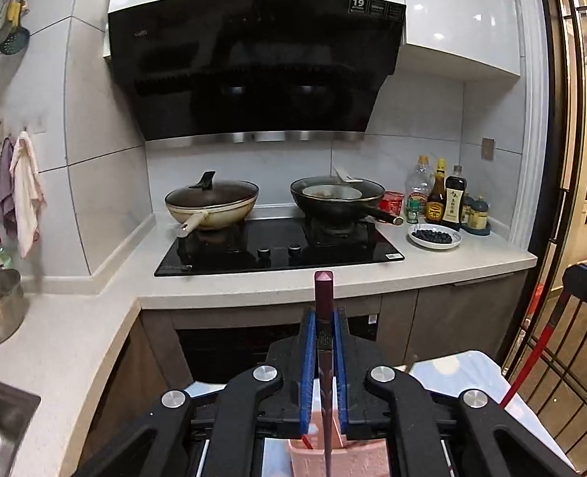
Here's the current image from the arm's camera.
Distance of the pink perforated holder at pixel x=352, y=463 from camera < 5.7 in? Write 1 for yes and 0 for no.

0

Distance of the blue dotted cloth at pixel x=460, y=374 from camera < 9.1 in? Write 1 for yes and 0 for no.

0

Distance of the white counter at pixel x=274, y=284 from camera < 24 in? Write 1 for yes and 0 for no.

0

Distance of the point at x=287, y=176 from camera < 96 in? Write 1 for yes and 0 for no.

1

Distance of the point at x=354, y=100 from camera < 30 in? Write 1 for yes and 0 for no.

0

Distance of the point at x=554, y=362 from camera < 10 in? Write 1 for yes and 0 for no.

0

